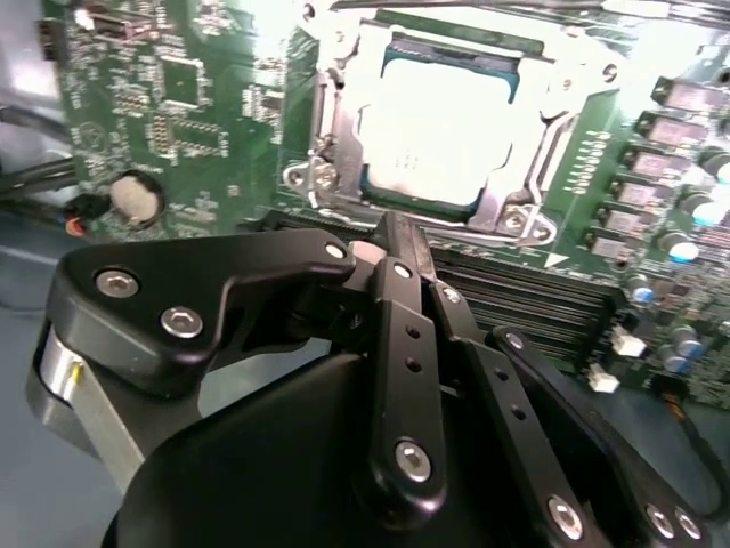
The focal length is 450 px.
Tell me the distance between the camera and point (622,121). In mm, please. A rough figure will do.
About 143 millimeters
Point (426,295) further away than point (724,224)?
No
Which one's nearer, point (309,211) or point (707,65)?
Point (707,65)
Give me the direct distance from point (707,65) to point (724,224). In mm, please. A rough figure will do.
About 55 millimeters
